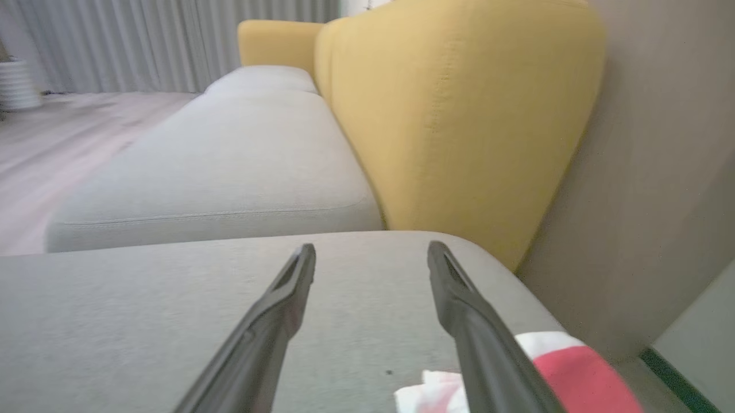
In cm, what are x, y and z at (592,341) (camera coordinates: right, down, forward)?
(42.2, 21.0, 51.7)

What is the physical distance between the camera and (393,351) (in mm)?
229

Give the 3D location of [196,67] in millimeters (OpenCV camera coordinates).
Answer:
(-1806, -1705, 2905)

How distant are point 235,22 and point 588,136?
3461 millimetres

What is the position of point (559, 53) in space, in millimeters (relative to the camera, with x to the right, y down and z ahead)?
(263, -243, 378)

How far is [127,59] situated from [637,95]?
3.97m

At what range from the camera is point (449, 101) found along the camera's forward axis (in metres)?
0.39

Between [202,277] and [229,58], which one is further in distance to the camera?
[229,58]

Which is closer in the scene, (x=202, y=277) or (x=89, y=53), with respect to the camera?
(x=202, y=277)

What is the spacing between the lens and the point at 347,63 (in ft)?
3.17

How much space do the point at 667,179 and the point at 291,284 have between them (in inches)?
20.70

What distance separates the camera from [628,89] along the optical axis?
1.325ft

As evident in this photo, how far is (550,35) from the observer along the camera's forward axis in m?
0.37

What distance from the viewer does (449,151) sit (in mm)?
432

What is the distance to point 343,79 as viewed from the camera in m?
1.05

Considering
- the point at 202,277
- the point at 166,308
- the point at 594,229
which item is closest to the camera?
the point at 166,308

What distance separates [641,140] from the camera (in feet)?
1.30

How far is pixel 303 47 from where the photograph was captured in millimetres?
2259

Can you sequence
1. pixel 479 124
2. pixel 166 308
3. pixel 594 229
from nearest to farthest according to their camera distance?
pixel 166 308, pixel 479 124, pixel 594 229

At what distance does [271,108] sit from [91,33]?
322.1 centimetres

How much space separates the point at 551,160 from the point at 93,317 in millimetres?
619

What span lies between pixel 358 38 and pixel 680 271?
0.88 metres

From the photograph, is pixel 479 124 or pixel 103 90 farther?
pixel 103 90
